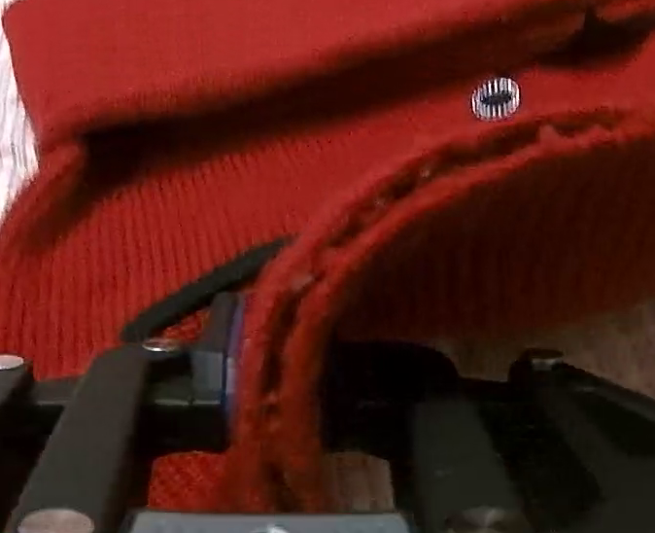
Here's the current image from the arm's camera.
- depth reading for pixel (463, 161): 4in
- pixel (150, 170) z distance from camera: 11in
- closer to camera (pixel (422, 422) vs pixel (449, 17)): pixel (422, 422)
- farther object (pixel (230, 416) | pixel (316, 51)): pixel (316, 51)
- camera-to-pixel (327, 81) distance: 12in
- straight-line distance pixel (449, 17) to pixel (422, 422): 10in
